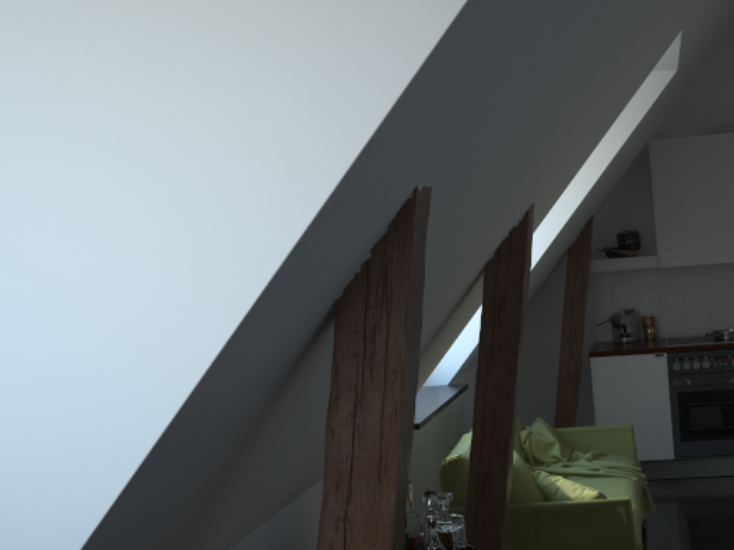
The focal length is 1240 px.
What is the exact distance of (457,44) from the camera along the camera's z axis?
6.36 ft

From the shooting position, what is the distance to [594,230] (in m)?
9.18

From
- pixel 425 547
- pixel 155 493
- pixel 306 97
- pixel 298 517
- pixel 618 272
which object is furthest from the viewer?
pixel 618 272

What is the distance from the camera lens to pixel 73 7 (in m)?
1.96

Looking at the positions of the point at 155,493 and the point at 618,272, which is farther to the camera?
the point at 618,272

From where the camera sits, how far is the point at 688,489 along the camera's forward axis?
26.5 feet

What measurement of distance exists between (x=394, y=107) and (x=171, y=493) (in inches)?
34.7

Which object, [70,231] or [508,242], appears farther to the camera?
[508,242]

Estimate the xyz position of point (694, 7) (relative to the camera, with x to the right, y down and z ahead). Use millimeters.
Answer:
(1359, -1112, 5047)

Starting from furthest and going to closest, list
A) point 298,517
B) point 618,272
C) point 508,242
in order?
point 618,272
point 508,242
point 298,517

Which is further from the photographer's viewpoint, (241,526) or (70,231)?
(241,526)

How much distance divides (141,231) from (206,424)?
0.40 metres

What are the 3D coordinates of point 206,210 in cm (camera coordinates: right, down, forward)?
(-24, -10, 192)

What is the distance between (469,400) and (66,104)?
589 cm

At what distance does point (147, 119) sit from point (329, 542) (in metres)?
0.96

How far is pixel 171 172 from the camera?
193 centimetres

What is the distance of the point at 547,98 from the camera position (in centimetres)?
314

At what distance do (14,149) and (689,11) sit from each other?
12.0 ft

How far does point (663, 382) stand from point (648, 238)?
1.24 m

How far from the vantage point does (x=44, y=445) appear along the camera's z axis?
6.56 feet

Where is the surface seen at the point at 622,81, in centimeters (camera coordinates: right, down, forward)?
(94, -71, 450)

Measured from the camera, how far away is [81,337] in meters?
1.98

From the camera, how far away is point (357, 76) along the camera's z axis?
186cm
